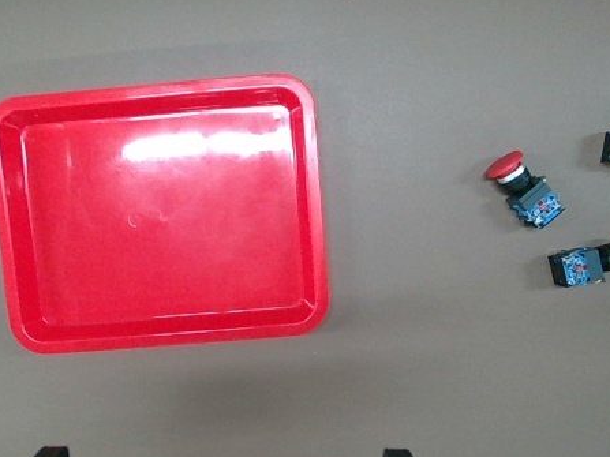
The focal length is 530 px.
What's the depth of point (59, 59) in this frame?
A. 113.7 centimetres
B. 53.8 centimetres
B
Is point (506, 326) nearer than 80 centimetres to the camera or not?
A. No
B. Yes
B
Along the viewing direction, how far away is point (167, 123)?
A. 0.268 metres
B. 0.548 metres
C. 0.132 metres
B
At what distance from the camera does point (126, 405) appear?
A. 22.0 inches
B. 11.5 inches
A
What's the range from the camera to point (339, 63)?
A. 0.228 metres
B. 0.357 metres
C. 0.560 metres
C
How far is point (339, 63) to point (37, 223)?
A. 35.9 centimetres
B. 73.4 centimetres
A
